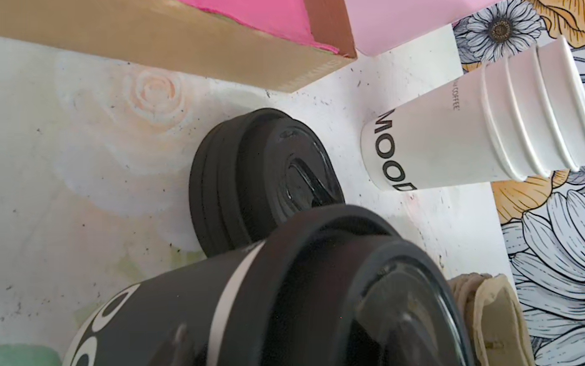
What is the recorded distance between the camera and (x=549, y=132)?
266 mm

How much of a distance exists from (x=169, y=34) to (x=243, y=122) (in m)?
0.054

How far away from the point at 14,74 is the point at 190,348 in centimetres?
12.4

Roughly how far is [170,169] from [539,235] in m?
0.655

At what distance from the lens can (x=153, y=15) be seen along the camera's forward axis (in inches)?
6.45

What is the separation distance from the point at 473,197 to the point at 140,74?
447 millimetres

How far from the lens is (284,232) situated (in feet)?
0.322

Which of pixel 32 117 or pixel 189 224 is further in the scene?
pixel 189 224

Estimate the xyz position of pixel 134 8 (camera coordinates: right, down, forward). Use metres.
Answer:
(-0.062, -0.064, 0.156)

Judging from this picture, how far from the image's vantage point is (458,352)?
113 millimetres

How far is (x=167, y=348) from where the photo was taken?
3.53 inches

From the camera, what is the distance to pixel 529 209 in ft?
2.253

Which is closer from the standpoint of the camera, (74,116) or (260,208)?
(74,116)

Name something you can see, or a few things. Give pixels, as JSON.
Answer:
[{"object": "cup wall", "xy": [139, 339]}]

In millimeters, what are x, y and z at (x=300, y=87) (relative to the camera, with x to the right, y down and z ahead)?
(5, -61, 275)

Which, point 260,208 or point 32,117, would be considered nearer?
point 32,117

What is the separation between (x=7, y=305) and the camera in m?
0.145

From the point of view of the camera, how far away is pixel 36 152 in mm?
157
